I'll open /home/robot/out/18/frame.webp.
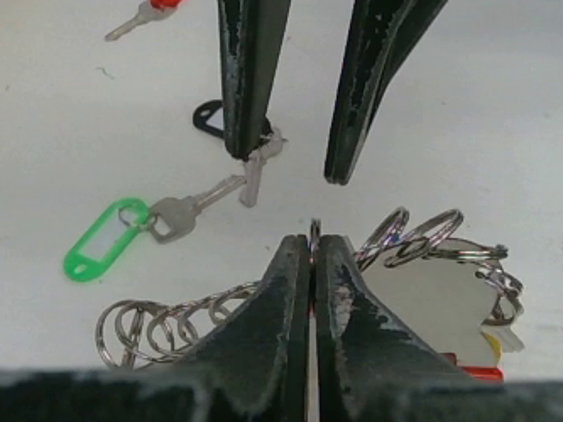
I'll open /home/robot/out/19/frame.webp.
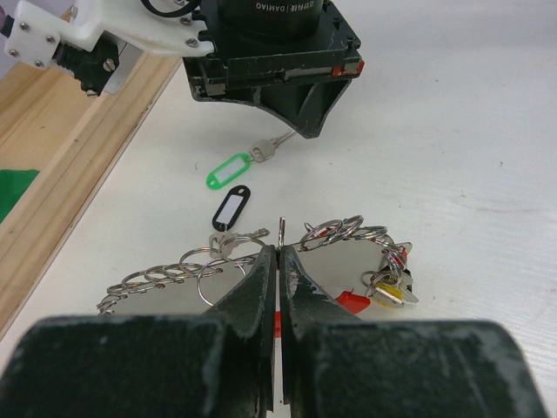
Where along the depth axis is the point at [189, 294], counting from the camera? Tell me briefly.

Depth: 19.0 cm.

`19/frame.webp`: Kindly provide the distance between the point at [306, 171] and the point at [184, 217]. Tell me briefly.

I get 11.8 cm.

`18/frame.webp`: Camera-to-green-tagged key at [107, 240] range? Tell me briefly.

The green-tagged key at [107, 240] sits about 30.9 cm away.

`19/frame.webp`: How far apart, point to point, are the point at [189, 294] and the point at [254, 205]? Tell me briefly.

I'd say 12.1 cm.

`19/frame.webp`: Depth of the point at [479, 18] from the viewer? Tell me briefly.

I'd estimate 33.6 cm.

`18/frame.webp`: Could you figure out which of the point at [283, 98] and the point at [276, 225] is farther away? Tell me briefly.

The point at [283, 98].

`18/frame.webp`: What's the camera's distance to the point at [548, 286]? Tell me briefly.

I'd say 26.8 cm.

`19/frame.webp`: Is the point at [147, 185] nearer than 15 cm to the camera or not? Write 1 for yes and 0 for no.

0

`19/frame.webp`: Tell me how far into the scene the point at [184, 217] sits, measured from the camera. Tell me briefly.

Around 31.1 cm.

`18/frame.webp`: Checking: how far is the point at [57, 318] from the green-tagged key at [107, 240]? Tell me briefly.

Looks like 4.1 cm.

